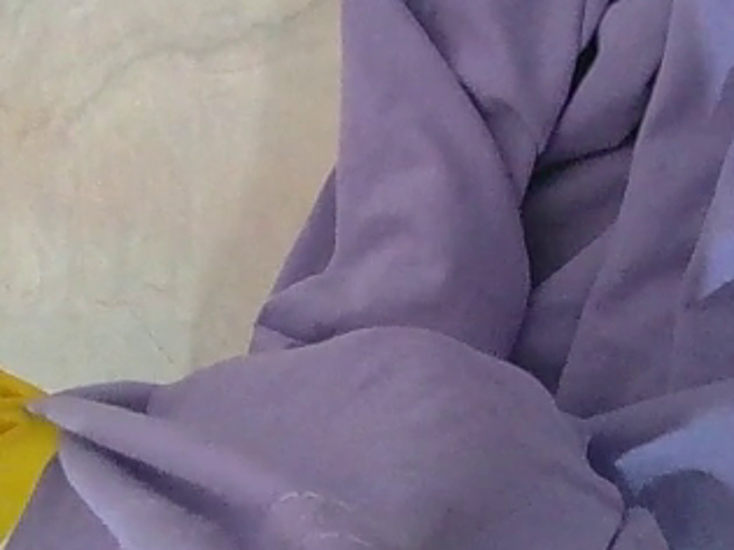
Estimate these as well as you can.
The camera sees the surface at column 89, row 45 at a depth of 0.47 m.
Relative to the camera, the surface at column 10, row 341 sits at a depth of 0.49 m.
Along the camera's viewing axis, the surface at column 154, row 5 is 0.43 m out.
